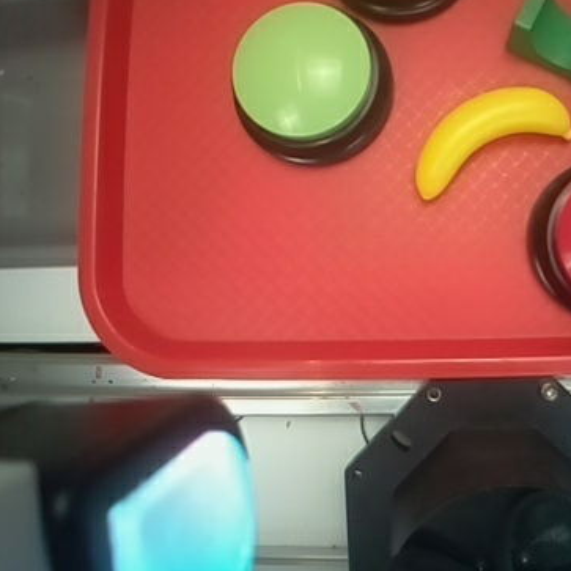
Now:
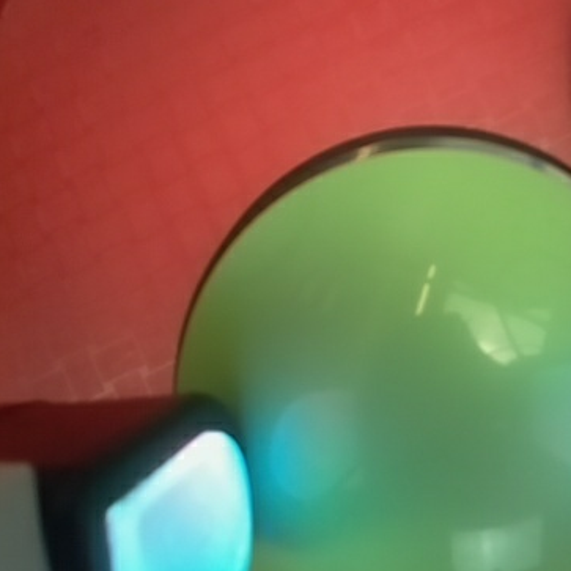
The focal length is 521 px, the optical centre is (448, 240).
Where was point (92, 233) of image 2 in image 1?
[192, 94]
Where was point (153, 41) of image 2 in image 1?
[189, 29]
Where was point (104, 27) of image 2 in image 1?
[171, 31]
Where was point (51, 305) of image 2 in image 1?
[187, 122]
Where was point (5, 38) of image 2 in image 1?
[136, 47]
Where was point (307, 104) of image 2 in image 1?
[246, 28]
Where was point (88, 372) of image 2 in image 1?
[207, 137]
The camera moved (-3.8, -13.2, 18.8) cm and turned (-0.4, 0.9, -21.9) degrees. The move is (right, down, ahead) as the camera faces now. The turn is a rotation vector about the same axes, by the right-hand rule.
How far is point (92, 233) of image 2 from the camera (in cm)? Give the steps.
In image 1: (192, 94)
Lens distortion: too large to triangulate
Estimated depth ≈ 9.8 cm
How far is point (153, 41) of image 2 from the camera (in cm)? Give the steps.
In image 1: (189, 29)
Lens distortion: too large to triangulate
Estimated depth ≈ 10.0 cm
